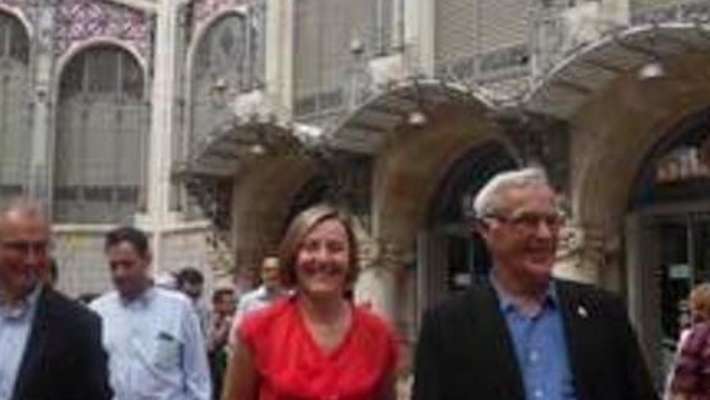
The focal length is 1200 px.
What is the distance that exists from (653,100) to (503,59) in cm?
321

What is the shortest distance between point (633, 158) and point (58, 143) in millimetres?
14960

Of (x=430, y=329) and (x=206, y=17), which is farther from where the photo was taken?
(x=206, y=17)

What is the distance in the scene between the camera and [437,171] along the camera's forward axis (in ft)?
70.7

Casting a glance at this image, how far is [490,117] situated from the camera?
18873 millimetres

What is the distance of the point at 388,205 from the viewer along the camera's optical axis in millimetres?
21501

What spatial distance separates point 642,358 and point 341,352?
0.99 metres

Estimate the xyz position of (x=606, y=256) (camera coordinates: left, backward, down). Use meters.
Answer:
(-3.86, -18.83, 0.88)

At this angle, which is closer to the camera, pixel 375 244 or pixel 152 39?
pixel 375 244

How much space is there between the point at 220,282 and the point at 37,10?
343 inches

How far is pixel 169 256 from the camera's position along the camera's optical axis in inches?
1077

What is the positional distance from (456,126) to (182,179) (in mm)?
6348

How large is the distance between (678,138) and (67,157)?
15.6 meters

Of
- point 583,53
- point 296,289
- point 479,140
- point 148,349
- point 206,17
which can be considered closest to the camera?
point 296,289

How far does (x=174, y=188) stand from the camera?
90.1 feet

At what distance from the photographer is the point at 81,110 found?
28.6m

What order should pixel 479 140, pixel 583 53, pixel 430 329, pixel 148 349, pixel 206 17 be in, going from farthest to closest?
1. pixel 206 17
2. pixel 479 140
3. pixel 583 53
4. pixel 148 349
5. pixel 430 329

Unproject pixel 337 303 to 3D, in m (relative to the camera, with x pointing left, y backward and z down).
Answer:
(0.06, -4.07, 0.35)

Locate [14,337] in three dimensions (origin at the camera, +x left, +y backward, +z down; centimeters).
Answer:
(120, -416, 48)

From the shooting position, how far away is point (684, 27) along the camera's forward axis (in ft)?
49.8

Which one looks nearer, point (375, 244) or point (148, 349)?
point (148, 349)

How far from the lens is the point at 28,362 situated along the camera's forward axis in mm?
4063

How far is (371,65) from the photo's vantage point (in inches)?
865
